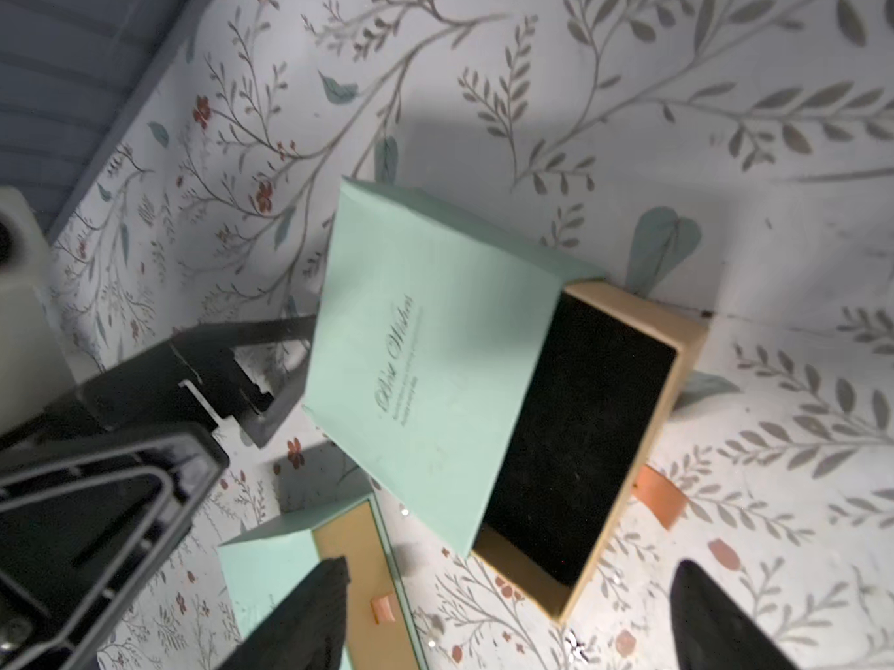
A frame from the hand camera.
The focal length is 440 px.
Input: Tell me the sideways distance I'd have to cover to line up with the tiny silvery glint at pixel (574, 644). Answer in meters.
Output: right: 0.023
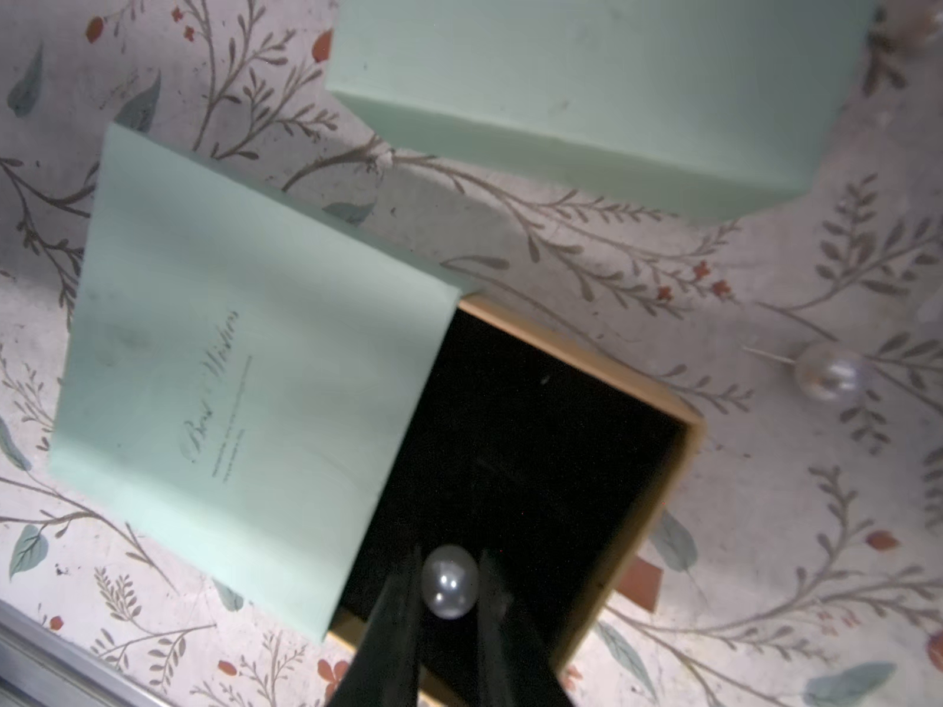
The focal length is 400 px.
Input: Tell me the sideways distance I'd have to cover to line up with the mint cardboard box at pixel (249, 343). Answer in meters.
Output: left: 0.050
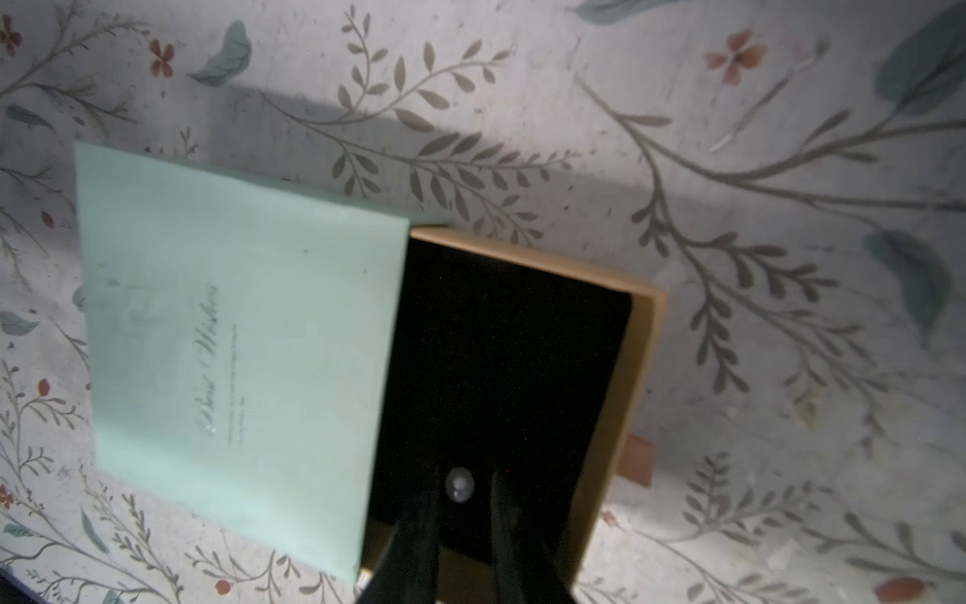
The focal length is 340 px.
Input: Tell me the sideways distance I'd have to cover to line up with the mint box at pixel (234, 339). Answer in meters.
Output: left: 0.064
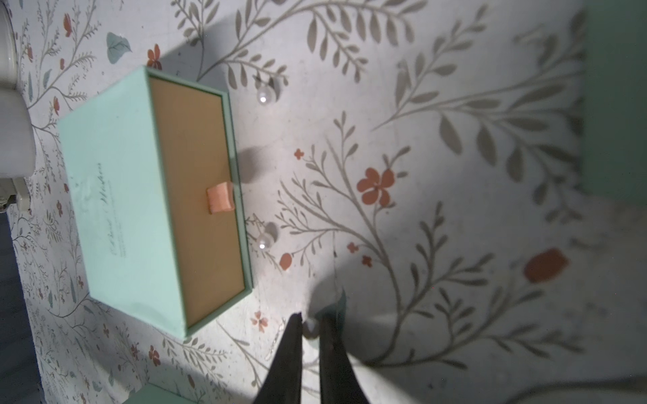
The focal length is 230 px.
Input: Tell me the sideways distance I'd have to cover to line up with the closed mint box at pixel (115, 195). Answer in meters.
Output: left: 0.085
